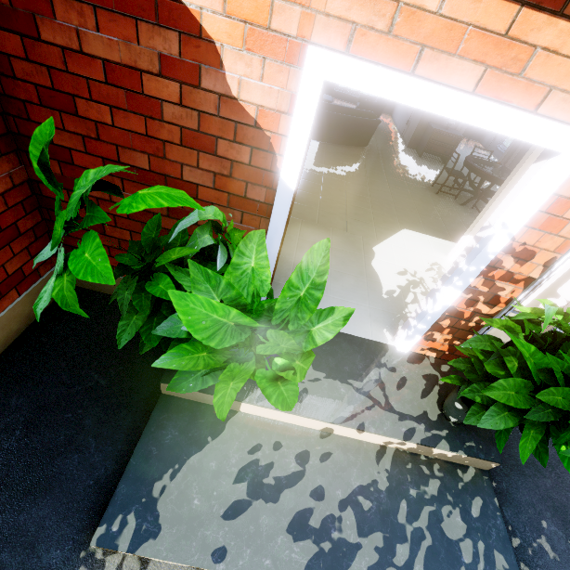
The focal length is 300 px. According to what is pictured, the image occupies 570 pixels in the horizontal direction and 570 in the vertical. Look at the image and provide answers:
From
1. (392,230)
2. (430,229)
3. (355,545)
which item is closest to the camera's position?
(355,545)

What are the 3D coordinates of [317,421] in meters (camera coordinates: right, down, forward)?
(0.28, 1.15, 2.48)

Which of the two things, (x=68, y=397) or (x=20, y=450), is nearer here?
(x=20, y=450)

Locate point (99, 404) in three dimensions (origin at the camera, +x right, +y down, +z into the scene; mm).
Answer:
(-1563, 1008, 2497)

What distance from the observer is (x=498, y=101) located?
1.69 m

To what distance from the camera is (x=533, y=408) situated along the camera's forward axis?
1.74 metres

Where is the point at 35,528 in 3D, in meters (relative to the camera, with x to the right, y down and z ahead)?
(-1.61, 1.57, 1.90)

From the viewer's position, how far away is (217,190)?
2.29m

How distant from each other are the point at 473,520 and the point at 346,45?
348 centimetres

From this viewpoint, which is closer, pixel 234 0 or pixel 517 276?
pixel 234 0

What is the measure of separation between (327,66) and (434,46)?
562mm

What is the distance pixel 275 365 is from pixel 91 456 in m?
1.93

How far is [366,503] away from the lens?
228 cm

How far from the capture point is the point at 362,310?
353cm

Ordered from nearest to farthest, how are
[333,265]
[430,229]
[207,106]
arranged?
[207,106], [333,265], [430,229]

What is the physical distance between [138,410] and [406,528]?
2.32m

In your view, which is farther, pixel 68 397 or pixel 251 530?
pixel 68 397

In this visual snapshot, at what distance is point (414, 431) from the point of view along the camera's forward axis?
2.58m

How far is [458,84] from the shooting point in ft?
5.47

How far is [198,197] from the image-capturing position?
2.35m

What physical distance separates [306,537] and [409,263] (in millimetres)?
3673

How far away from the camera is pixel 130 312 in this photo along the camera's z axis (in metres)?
1.82

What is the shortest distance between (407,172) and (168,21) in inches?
279
